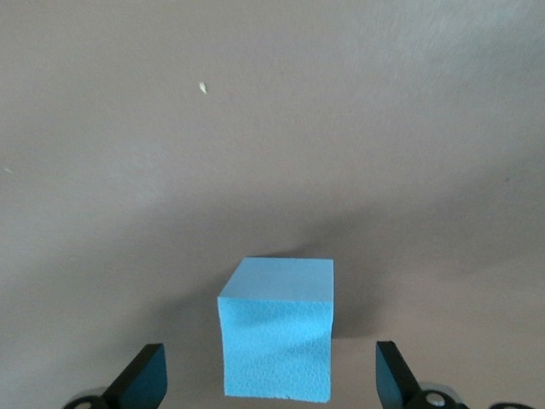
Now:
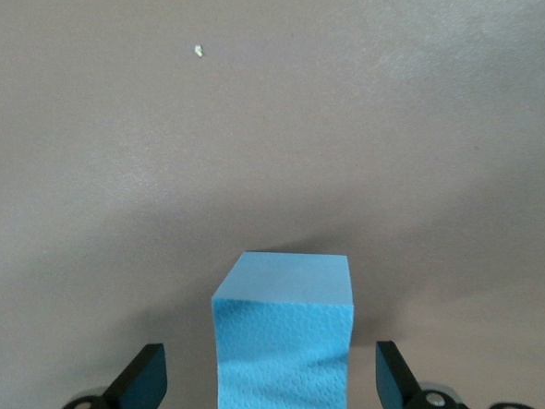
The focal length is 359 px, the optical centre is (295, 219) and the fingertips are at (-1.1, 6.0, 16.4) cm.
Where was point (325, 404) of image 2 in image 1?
[313, 384]
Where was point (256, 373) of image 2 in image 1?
[255, 359]
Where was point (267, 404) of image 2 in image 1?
[265, 385]
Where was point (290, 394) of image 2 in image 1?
[284, 376]
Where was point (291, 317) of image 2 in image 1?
[283, 312]
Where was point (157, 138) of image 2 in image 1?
[167, 160]
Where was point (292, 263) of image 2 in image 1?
[285, 267]
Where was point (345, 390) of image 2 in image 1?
[329, 371]
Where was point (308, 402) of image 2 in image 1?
[298, 382]
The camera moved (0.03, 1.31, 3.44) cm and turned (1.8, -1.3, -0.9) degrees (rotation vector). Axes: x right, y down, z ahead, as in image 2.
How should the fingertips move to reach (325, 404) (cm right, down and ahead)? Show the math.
Match in image 1: (313, 384)
Lens distortion: small
With the camera's turn undone = (313, 384) rotated by (-1.8, 1.3, 0.9) degrees = (319, 398)
Parallax in x = 319 - 325 = -6 px, too small to triangulate
Estimated depth ≈ 14.6 cm
Right of the camera = (x - centre x) * depth / focal length = (325 - 295) * 14.6 / 359 = 1.2 cm
Down from the camera = (y - centre y) * depth / focal length = (404 - 219) * 14.6 / 359 = 7.5 cm
From the fingertips = (right, down, depth) - fingertips = (1.2, 7.5, 14.6) - (-1.1, 6.0, 16.4) = (2.3, 1.5, -1.8) cm
Between the fingers? maybe
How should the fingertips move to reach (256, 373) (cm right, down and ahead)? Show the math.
Match in image 1: (255, 359)
Lens distortion: small
With the camera's turn undone = (255, 359) rotated by (-1.8, 1.3, 0.9) degrees = (260, 371)
Parallax in x = 260 - 256 = 4 px, too small to triangulate
Estimated depth ≈ 14.6 cm
Right of the camera = (x - centre x) * depth / focal length = (256 - 295) * 14.6 / 359 = -1.6 cm
Down from the camera = (y - centre y) * depth / focal length = (373 - 219) * 14.6 / 359 = 6.3 cm
From the fingertips = (right, down, depth) - fingertips = (-1.6, 6.3, 14.6) - (-1.1, 6.0, 16.4) = (-0.5, 0.3, -1.8) cm
Between the fingers? yes
